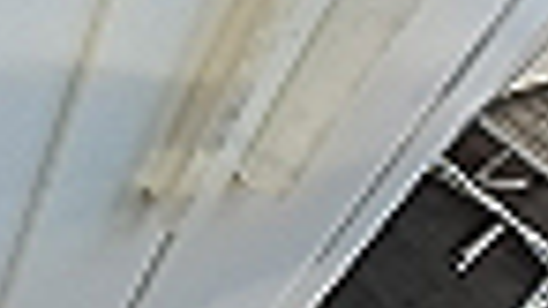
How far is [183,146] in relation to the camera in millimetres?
311

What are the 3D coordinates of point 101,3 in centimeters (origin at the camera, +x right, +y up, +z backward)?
(-6.1, 5.3, -23.4)

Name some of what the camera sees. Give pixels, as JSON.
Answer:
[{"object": "handles", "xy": [281, 71]}]

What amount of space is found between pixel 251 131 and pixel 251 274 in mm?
241

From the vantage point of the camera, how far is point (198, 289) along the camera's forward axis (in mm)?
514

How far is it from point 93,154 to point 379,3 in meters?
0.146

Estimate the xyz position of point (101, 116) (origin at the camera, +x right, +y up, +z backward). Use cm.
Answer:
(-7.3, 1.6, -27.9)

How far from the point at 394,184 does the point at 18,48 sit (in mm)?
500

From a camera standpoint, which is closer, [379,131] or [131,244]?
[131,244]

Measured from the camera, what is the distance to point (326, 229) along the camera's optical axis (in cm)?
64.2

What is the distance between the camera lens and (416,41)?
1.518 ft

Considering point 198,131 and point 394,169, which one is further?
point 394,169

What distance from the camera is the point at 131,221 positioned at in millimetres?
360

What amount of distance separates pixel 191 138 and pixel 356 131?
0.228 m

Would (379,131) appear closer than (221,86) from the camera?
No

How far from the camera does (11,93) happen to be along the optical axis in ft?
0.780

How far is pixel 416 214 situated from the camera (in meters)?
2.209

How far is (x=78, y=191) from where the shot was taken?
12.21 inches
